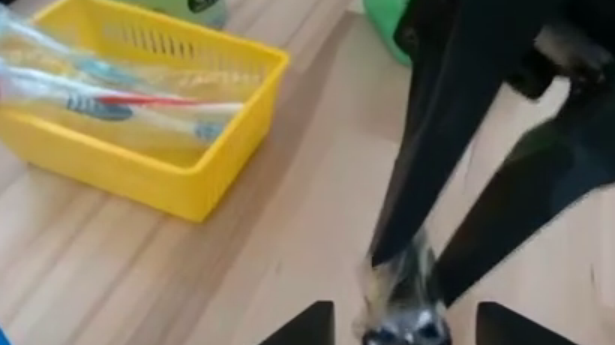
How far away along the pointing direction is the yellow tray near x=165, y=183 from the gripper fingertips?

Around 144 mm to go.

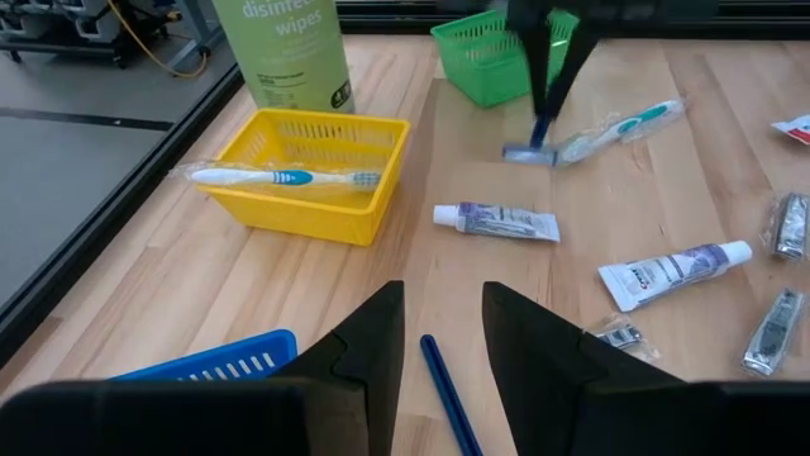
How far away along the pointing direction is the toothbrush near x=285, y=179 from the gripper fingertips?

Around 240 mm to go.

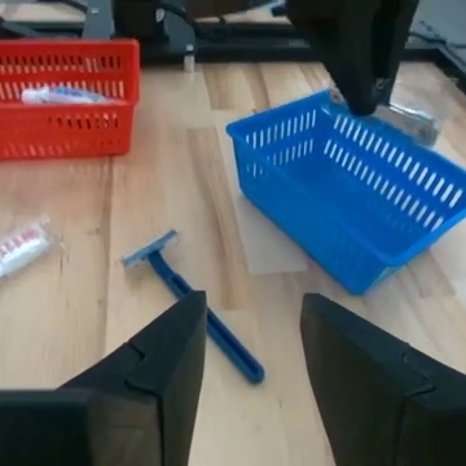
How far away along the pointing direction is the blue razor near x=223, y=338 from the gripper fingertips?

Around 109 mm to go.

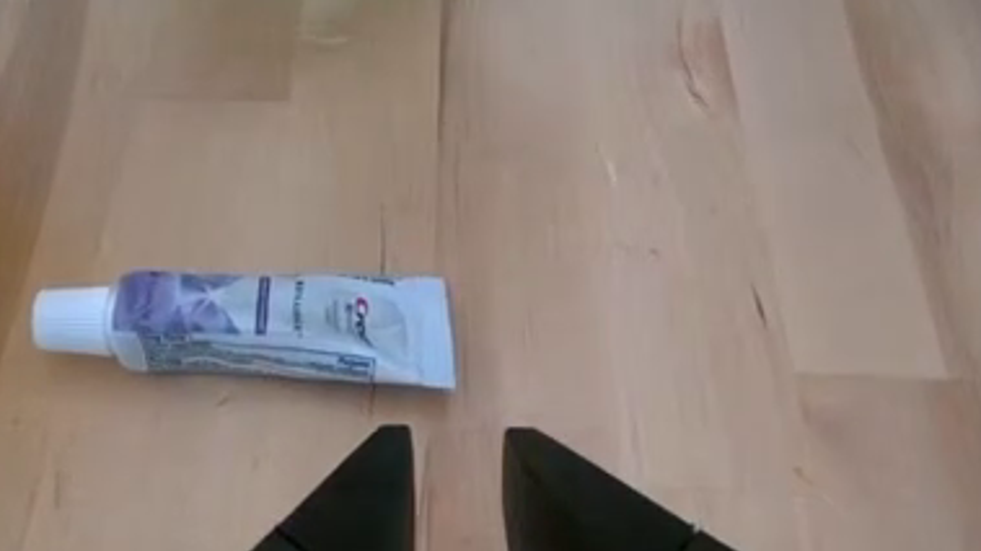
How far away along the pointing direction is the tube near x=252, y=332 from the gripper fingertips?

Around 89 mm to go.

